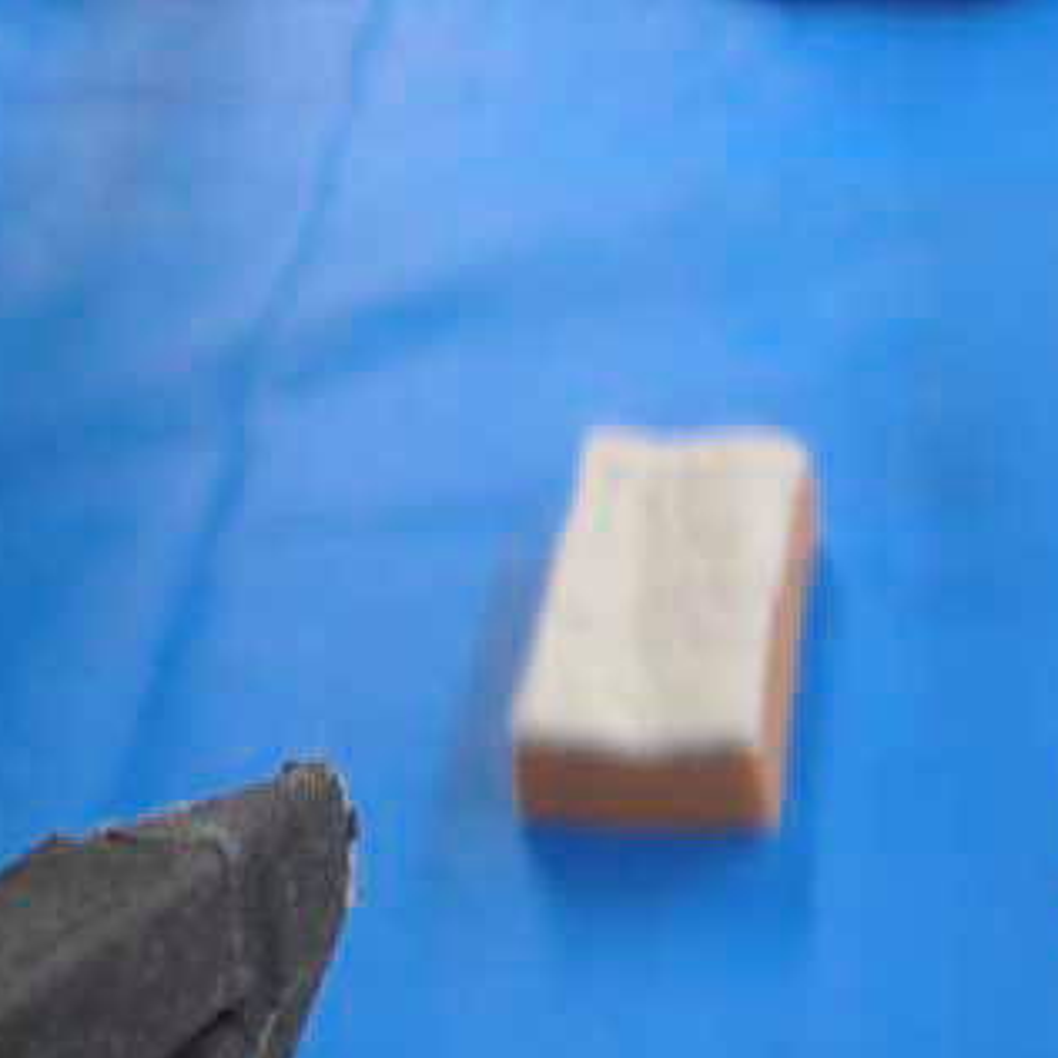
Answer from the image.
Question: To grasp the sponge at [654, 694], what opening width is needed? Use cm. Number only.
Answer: 5.9

